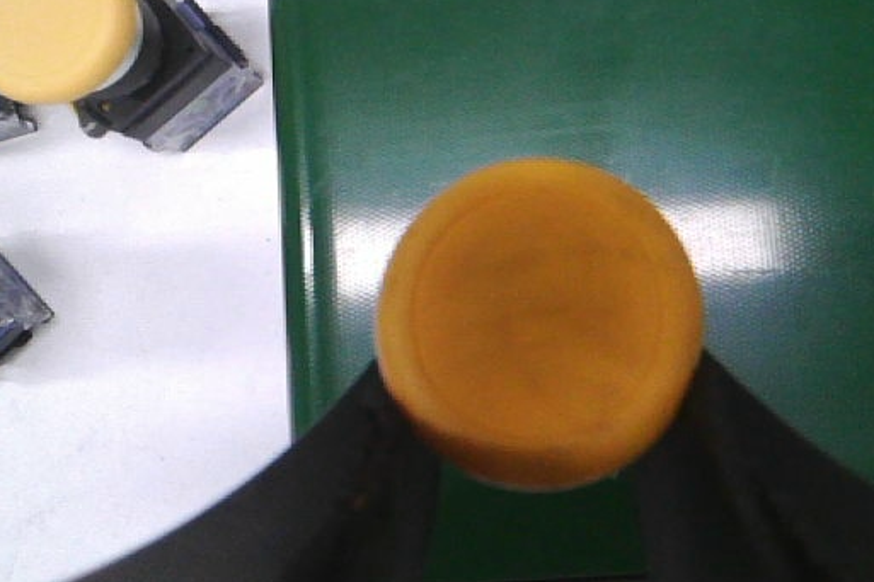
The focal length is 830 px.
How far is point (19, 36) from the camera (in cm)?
17.8
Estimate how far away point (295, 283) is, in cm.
18.0
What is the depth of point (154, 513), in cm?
24.4
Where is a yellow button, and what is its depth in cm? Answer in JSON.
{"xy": [540, 305], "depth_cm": 9.7}
